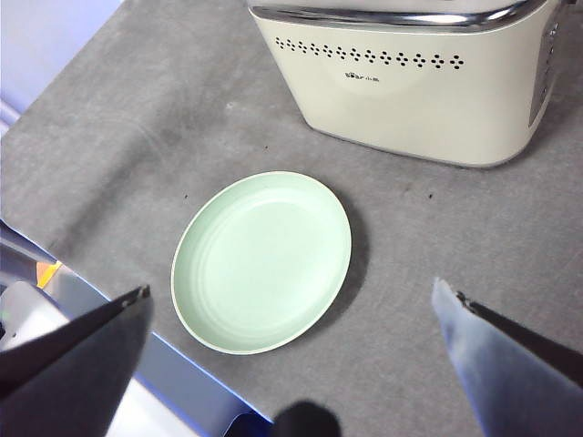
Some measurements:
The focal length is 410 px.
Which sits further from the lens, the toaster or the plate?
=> The plate
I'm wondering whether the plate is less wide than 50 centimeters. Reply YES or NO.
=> YES
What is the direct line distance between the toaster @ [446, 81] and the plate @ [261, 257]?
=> Approx. 24.6 centimeters
